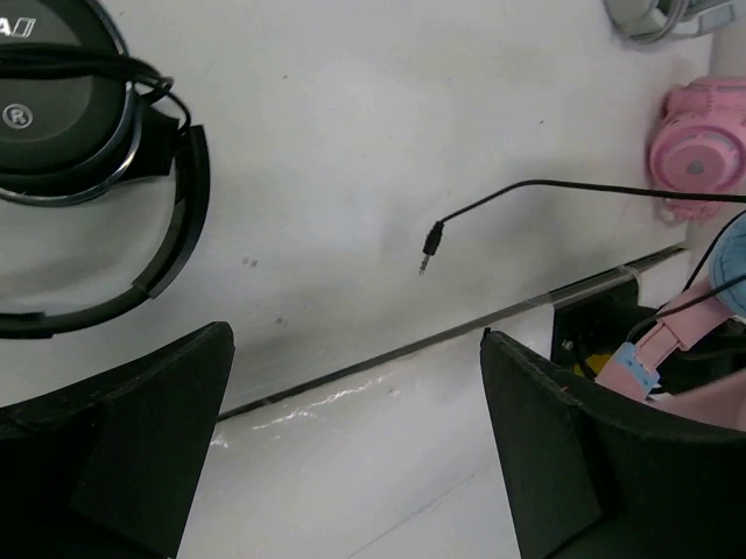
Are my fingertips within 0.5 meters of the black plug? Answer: Yes.
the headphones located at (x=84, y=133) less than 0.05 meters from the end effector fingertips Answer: No.
